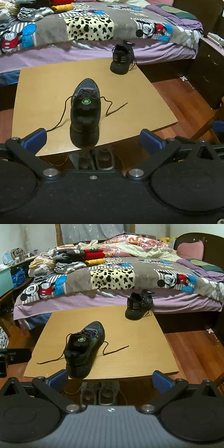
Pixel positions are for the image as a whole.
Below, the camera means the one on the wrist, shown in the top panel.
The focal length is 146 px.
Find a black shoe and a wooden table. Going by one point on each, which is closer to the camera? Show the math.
Black shoe: pixel (85, 111), depth ≈ 42.4 cm
Wooden table: pixel (132, 95), depth ≈ 61.3 cm
Compare the depths: 42.4 < 61.3
Closer: black shoe
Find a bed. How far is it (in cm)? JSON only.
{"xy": [89, 27], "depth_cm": 76.7}
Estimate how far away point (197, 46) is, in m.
1.062
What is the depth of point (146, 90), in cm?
64.8
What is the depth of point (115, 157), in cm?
71.7
